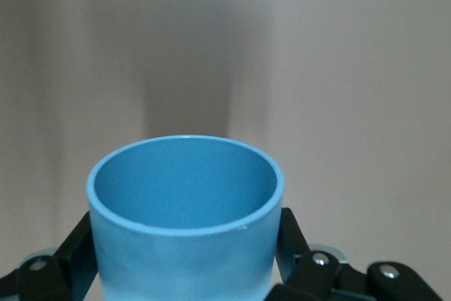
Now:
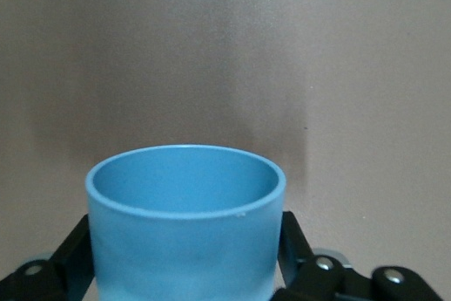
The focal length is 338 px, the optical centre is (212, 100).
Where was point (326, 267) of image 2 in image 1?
on the gripper
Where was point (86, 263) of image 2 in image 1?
on the gripper
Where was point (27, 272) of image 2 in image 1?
on the gripper
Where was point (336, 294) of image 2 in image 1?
on the gripper
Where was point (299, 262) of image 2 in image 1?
on the gripper
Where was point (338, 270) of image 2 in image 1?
on the gripper
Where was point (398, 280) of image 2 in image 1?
on the gripper
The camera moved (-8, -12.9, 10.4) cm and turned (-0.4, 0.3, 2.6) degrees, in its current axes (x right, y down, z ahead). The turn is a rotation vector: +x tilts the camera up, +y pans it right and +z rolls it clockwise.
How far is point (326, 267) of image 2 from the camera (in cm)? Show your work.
In image 1: it moves with the camera, so can't triangulate
Depth ~ 10.6 cm
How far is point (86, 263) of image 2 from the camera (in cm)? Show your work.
In image 1: it moves with the camera, so can't triangulate
Depth ~ 13.2 cm
